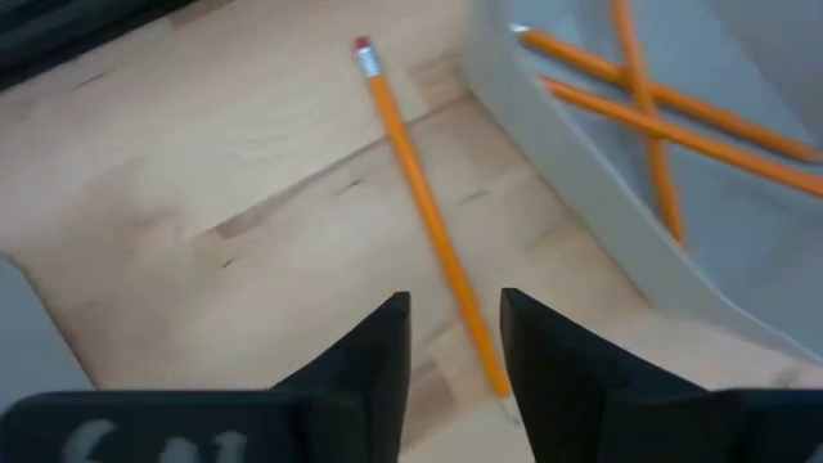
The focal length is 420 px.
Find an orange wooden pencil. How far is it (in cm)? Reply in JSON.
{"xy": [367, 57], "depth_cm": 19.1}
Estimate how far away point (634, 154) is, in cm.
20.2
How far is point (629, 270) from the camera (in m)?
0.194
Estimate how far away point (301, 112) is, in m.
0.191
